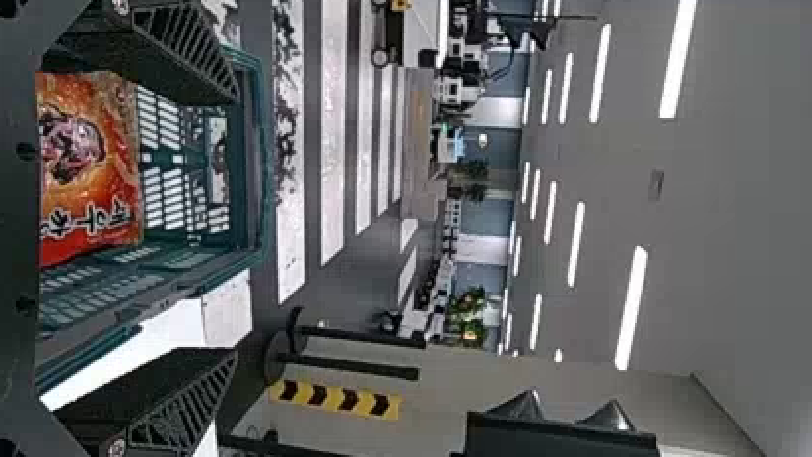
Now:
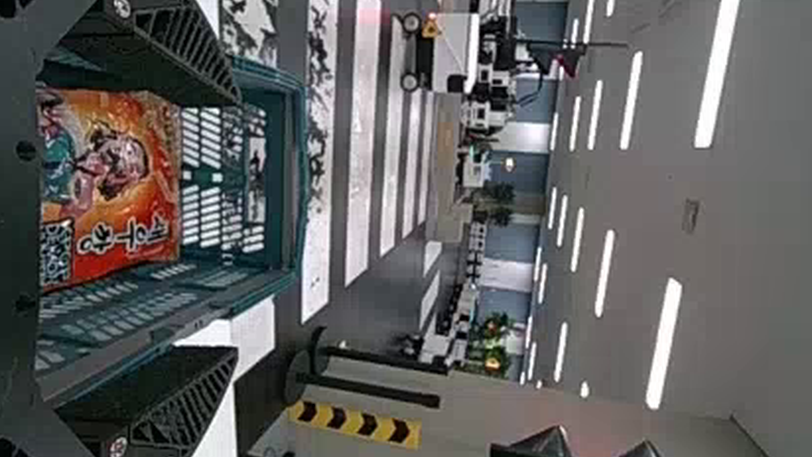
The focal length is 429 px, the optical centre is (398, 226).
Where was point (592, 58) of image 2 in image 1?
[562, 30]
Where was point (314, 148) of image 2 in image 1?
[284, 128]
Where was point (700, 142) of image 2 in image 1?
[665, 113]
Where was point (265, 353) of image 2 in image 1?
[242, 335]
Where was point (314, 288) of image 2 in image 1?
[290, 269]
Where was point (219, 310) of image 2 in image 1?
[186, 290]
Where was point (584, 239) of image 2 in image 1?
[556, 212]
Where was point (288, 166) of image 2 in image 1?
[249, 144]
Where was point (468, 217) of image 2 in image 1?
[443, 193]
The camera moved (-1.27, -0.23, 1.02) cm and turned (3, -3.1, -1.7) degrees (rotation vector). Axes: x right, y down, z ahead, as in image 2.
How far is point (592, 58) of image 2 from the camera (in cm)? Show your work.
Same point in image 1: (562, 30)
Lens distortion: small
Without the rotation = (562, 30) rotated by (-3, 3.1, 1.7) degrees = (591, 58)
Parallax in x = 591 − 592 = -1 px, too small to triangulate
Depth ≈ 871.0 cm
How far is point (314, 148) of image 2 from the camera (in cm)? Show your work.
Same point in image 1: (284, 128)
Lens distortion: small
Without the rotation = (284, 128) rotated by (-3, 3.1, 1.7) degrees = (312, 150)
Parallax in x = 312 − 314 = -2 px, too small to triangulate
Depth ≈ 253.5 cm
